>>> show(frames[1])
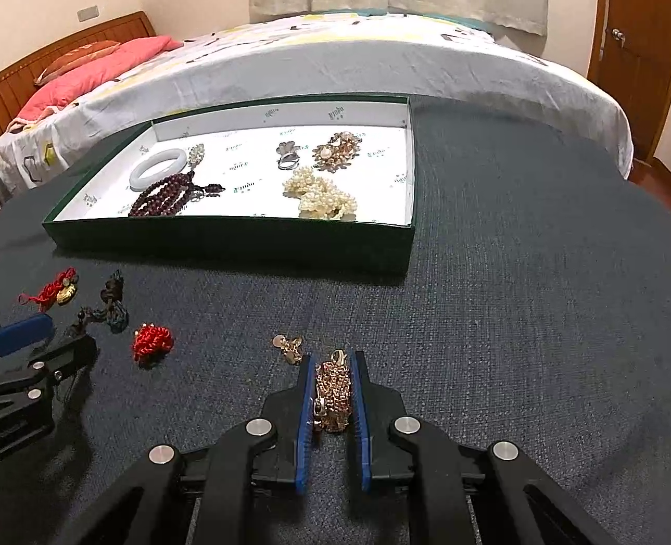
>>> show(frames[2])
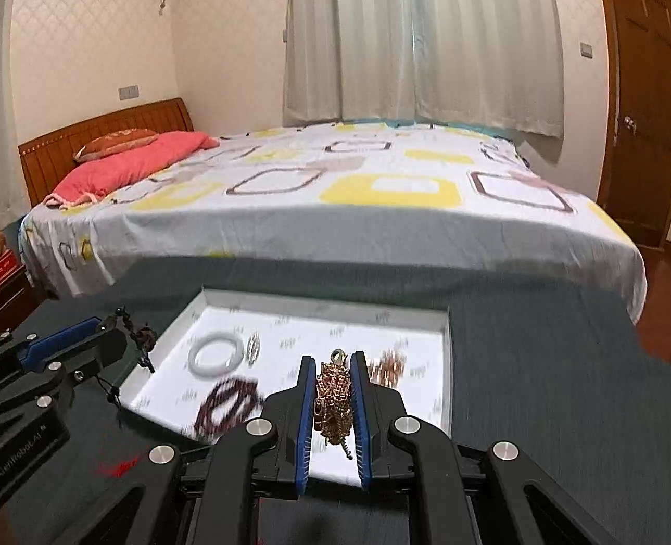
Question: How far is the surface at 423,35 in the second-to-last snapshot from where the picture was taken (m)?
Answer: 0.498 metres.

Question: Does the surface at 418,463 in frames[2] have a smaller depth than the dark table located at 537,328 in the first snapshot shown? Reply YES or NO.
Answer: YES.

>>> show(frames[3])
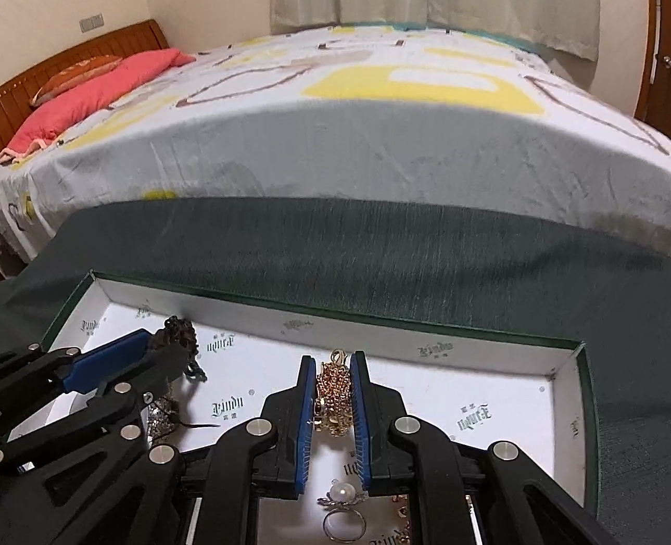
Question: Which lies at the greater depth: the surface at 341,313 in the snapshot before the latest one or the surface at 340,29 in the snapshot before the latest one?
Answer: The surface at 340,29 in the snapshot before the latest one.

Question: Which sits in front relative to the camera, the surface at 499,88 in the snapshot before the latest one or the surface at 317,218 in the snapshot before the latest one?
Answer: The surface at 317,218 in the snapshot before the latest one.

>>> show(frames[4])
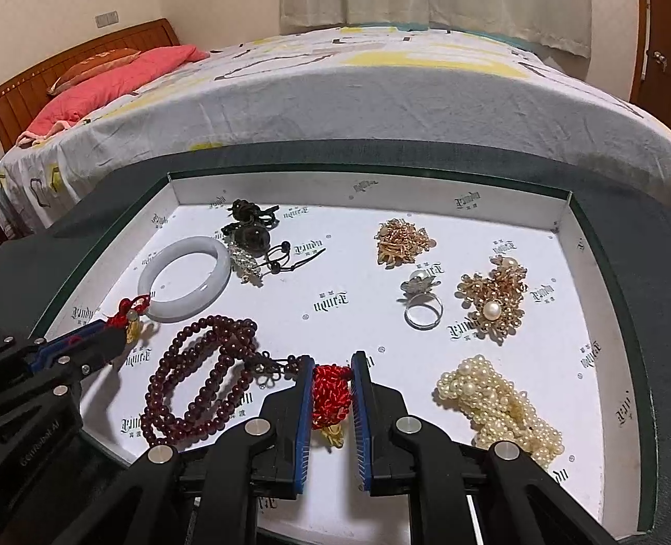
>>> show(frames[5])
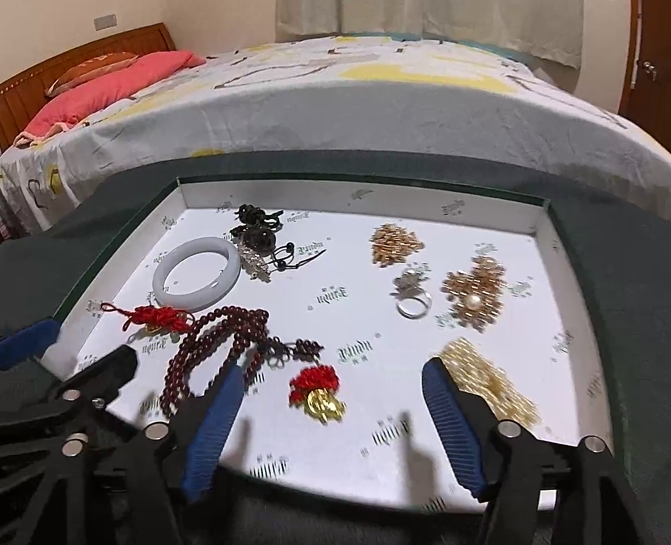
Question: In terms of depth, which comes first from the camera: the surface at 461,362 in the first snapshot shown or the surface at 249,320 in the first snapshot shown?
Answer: The surface at 461,362 in the first snapshot shown.

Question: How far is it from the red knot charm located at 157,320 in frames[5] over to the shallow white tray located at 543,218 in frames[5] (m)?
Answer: 0.284 metres.

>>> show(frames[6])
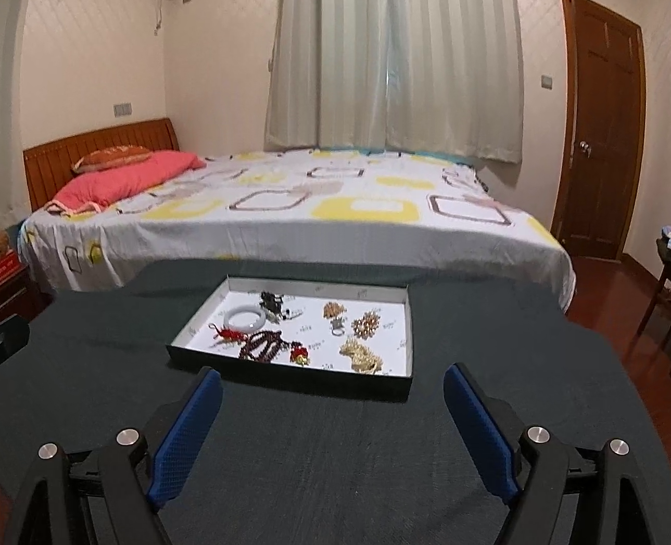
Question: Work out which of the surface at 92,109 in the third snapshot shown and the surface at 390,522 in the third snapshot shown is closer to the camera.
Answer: The surface at 390,522 in the third snapshot shown.

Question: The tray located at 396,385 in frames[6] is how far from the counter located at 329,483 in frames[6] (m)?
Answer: 0.136 metres.

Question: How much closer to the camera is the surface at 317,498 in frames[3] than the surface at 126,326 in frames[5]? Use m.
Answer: 0.066 metres.

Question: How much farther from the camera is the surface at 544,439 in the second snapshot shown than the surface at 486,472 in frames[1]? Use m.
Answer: 0.159 metres.

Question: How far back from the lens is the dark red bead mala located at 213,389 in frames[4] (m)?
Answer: 0.136 metres.

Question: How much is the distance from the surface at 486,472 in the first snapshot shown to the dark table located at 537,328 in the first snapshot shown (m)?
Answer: 0.117 metres.

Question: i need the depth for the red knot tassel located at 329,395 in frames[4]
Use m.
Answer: 0.117 metres.

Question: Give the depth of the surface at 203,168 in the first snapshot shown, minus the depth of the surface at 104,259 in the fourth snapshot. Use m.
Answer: 0.089 metres.

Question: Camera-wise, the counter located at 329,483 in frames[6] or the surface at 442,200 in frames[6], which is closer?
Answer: The counter located at 329,483 in frames[6].

